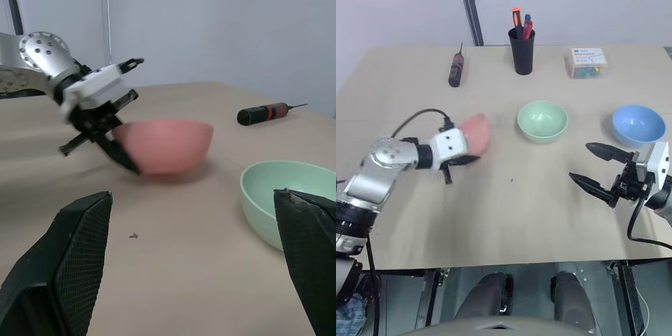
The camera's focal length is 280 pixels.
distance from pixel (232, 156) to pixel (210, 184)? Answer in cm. 9.8
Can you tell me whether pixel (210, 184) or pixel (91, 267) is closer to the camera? pixel (91, 267)
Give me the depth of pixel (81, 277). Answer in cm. 6.9
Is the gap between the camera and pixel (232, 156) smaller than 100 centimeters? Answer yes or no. yes
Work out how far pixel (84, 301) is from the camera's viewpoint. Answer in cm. 7.1
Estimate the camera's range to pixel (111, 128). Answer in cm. 35.3
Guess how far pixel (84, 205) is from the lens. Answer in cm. 8.2
